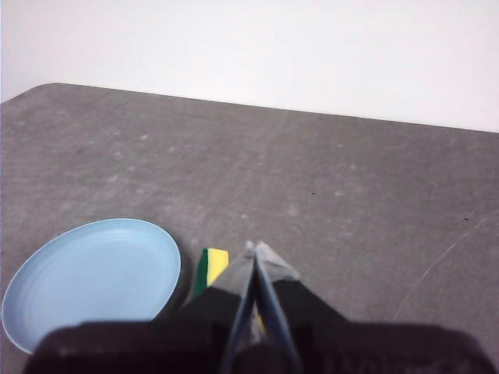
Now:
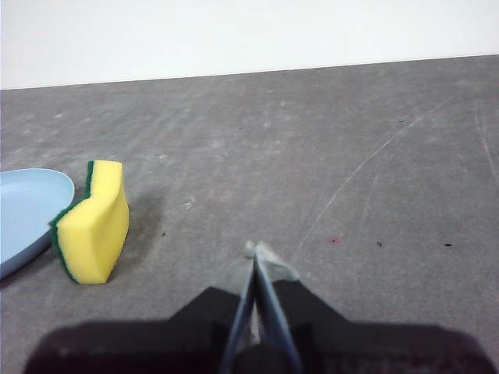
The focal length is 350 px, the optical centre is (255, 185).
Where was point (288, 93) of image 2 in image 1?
[359, 152]
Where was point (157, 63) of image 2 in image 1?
[233, 89]
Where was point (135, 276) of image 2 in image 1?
hidden
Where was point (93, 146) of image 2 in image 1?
[182, 189]
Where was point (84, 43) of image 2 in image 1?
[168, 59]
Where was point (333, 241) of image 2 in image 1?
hidden
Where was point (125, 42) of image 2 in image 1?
[207, 66]
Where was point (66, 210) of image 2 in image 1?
hidden
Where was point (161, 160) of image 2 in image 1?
[243, 220]
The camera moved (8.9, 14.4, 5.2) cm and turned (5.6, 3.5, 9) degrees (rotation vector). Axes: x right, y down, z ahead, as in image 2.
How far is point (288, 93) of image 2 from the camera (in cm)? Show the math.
In image 1: (359, 152)
Lens distortion: small
Corrected for the turn = (359, 152) rotated by (-5.6, -3.5, -9) degrees = (332, 173)
Shift in y = 173 - 93 = 80 px
Pixels from centre = 173 - 185 = -12 px
Depth = (focal length * move down - pixels from centre * move ahead) / shift = (350 * 14.4 - (-12) * 5.2) / 80 = (5040 - (-62.4)) / 80 = 5102.4 / 80 = 63.8 cm
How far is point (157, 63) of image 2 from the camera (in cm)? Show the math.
In image 1: (233, 89)
Lens distortion: small
Corrected for the turn = (233, 89) rotated by (-5.6, -3.5, -9) degrees = (200, 130)
Shift in y = 130 - 63 = 67 px
Pixels from centre = 130 - 185 = -55 px
Depth = (focal length * move down - pixels from centre * move ahead) / shift = (350 * 14.4 - (-55) * 5.2) / 67 = (5040 - (-286)) / 67 = 5326 / 67 = 79.5 cm
